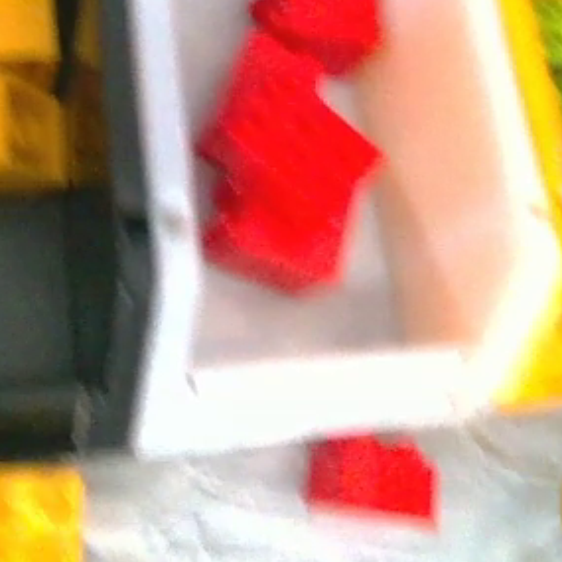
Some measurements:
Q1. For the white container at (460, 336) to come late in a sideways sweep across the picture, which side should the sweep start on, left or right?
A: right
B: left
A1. B

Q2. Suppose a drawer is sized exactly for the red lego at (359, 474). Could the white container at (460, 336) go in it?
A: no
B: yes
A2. A

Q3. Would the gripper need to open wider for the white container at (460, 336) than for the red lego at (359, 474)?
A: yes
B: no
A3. A

